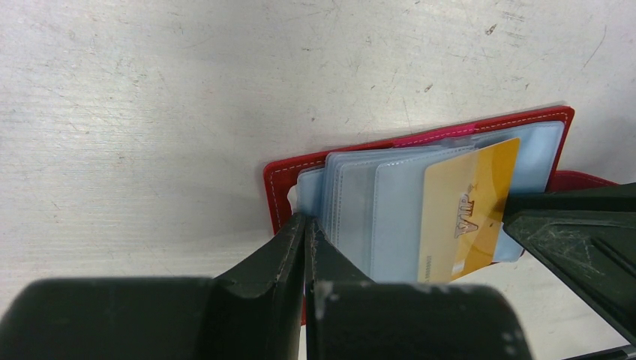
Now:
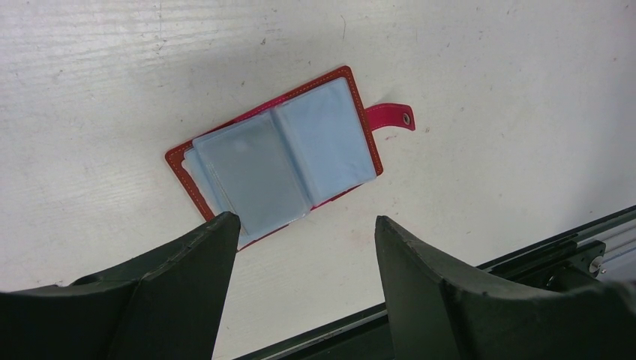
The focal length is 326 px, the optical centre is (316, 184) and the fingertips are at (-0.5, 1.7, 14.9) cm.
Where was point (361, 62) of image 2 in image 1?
[583, 106]
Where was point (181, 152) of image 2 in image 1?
[296, 171]
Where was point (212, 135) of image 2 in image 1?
[358, 157]
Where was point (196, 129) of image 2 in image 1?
[327, 139]
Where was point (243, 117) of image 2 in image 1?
[406, 142]
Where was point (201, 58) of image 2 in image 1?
[393, 26]
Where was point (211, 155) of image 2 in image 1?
[347, 191]
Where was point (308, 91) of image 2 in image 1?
[506, 129]
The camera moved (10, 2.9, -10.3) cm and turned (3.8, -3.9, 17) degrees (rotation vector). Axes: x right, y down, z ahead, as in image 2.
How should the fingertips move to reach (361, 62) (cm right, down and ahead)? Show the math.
Same point in image 1: (583, 106)
Lens distortion: small
With the camera's turn undone = (583, 106) rotated by (-3.8, 3.9, -17) degrees = (582, 44)
Disparity in x = 582 - 361 = 221 px
Pixels from centre = 582 - 316 = 266 px
Depth = (focal length × move right - pixels from centre × move ahead) / disparity = (326 × 10 - 266 × (-10.3)) / 221 = (3260 - (-2739.8)) / 221 = 5999.8 / 221 = 27.1 cm
Right of the camera = (x - centre x) × depth / focal length = (361 - 316) × 27.1 / 326 = 3.7 cm
Down from the camera = (y - centre y) × depth / focal length = (62 - 184) × 27.1 / 326 = -10.1 cm
Offset = (right, down, depth) - fingertips = (3.7, -10.1, 27.1) - (-0.5, 1.7, 14.9) = (4.2, -11.8, 12.2) cm
Between the fingers? no
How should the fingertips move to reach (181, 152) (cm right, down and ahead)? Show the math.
Same point in image 1: (296, 171)
Lens distortion: small
With the camera's turn undone = (296, 171) rotated by (-3.8, 3.9, -17) degrees = (318, 195)
Disparity in x = 318 - 181 = 137 px
Pixels from centre = 318 - 316 = 2 px
Depth = (focal length × move right - pixels from centre × move ahead) / disparity = (326 × 10 - 2 × (-10.3)) / 137 = (3260 - (-20.6)) / 137 = 3280.6 / 137 = 23.9 cm
Right of the camera = (x - centre x) × depth / focal length = (181 - 316) × 23.9 / 326 = -9.9 cm
Down from the camera = (y - centre y) × depth / focal length = (152 - 184) × 23.9 / 326 = -2.3 cm
Offset = (right, down, depth) - fingertips = (-9.9, -2.3, 23.9) - (-0.5, 1.7, 14.9) = (-9.4, -4.0, 9.0) cm
Between the fingers? no
